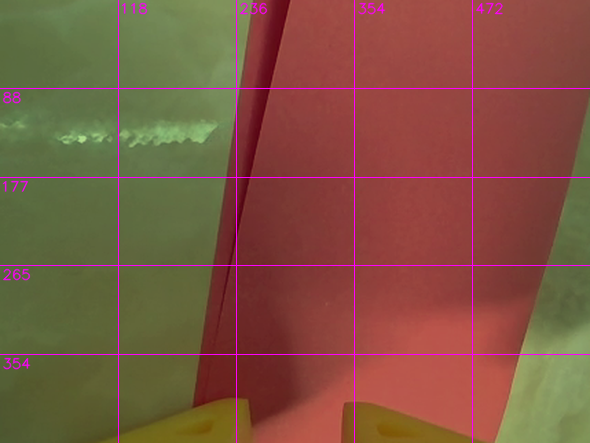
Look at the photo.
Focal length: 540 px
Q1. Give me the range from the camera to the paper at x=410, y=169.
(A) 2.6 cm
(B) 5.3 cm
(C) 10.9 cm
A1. C

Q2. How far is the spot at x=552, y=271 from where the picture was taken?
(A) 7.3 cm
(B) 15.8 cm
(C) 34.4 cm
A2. B

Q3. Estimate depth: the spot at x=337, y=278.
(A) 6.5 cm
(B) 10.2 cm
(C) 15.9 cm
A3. B

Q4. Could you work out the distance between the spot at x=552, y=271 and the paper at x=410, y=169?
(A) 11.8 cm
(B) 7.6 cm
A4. B

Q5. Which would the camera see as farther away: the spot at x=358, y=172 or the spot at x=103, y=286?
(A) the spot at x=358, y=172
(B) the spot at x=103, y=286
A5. A

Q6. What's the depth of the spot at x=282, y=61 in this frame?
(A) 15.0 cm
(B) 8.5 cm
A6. B

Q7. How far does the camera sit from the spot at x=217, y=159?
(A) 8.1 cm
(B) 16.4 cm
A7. A

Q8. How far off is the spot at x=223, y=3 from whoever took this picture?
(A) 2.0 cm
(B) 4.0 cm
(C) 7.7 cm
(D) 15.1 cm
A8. C

